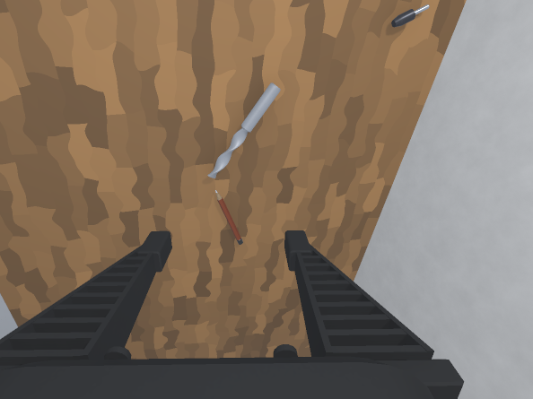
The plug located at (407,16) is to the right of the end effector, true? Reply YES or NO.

YES.

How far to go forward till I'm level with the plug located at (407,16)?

0.208 m.

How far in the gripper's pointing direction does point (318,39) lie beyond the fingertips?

0.204 m.

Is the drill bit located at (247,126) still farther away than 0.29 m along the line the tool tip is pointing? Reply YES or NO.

NO.

